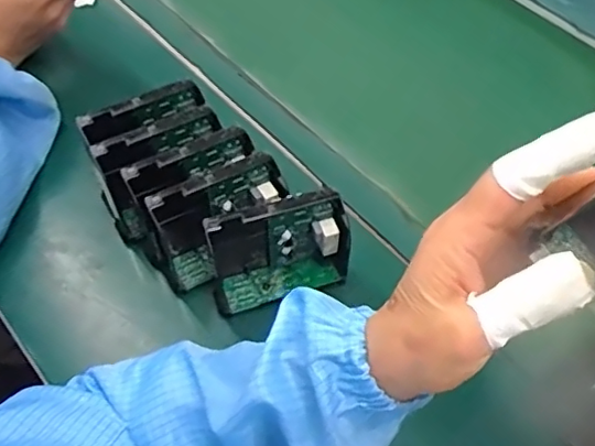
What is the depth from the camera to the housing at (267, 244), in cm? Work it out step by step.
Edge pixels: (215, 269), (350, 231)
Real size across the line of sight ≈ 11.4 cm
Apparent size = √((350 - 215)² + (269 - 231)²) = 140 px
Focal length ≈ 610 px
Depth = focal length × real size / apparent size = 610 × 11.4 / 140 = 49.7 cm
